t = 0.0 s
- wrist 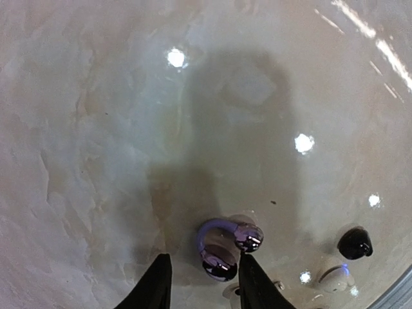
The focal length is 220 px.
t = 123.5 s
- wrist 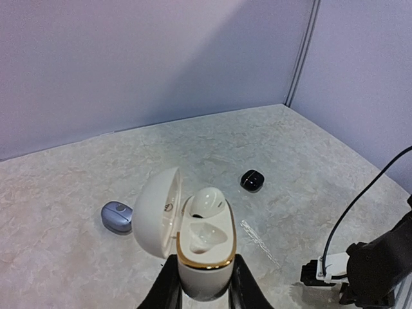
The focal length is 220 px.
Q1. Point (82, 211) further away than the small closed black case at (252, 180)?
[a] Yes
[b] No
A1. [b] No

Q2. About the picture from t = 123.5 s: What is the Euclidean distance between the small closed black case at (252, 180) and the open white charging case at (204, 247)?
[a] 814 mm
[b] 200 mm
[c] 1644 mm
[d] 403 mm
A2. [d] 403 mm

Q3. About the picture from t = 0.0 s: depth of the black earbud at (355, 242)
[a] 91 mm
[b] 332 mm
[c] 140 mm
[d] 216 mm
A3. [a] 91 mm

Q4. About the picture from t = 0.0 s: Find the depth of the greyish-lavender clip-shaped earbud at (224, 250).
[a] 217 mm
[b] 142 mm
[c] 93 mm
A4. [c] 93 mm

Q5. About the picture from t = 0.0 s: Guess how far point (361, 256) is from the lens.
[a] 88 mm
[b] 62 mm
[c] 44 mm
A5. [a] 88 mm

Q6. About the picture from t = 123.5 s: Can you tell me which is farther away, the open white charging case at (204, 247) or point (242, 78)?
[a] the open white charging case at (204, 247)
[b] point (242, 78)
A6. [b] point (242, 78)

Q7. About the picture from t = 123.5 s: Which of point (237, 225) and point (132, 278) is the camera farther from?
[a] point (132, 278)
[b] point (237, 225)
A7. [b] point (237, 225)

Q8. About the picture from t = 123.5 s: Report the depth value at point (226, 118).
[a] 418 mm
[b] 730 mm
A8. [b] 730 mm

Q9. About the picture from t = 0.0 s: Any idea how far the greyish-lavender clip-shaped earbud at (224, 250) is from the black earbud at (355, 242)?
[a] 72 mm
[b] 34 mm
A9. [a] 72 mm

